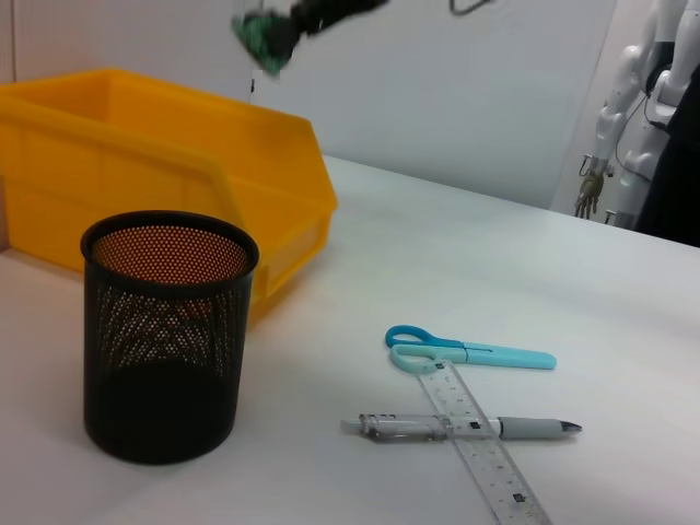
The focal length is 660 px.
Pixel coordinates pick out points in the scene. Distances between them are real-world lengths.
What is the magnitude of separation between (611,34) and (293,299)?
2.165 meters

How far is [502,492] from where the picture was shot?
0.354 metres

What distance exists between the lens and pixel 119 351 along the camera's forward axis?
0.307 m

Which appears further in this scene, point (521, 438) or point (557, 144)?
point (557, 144)

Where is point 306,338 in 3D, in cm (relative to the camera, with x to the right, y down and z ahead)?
(-2.5, 5.1, 46.0)

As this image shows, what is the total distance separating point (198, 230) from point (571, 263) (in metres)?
0.432

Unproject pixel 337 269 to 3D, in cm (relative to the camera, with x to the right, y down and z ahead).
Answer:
(-0.4, 0.4, 56.4)

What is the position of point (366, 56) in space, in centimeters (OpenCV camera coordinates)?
(3.0, -25.5, 81.6)

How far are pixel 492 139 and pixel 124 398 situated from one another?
0.616 m

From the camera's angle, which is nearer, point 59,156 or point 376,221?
point 59,156

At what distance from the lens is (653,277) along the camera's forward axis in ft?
2.185

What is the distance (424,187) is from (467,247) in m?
0.169

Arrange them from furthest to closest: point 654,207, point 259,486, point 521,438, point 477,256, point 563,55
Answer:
1. point 654,207
2. point 563,55
3. point 477,256
4. point 521,438
5. point 259,486

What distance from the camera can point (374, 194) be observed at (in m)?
0.755

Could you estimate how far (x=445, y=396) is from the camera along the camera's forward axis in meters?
0.423

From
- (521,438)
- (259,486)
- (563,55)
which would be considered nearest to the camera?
(259,486)

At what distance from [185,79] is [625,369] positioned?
50.7 cm

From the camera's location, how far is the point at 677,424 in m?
0.442

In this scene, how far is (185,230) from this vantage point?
1.184ft

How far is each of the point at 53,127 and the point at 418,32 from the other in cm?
48.9

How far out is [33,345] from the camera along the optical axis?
1.322 feet

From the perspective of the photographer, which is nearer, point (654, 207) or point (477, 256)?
point (477, 256)

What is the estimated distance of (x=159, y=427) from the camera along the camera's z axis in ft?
1.061
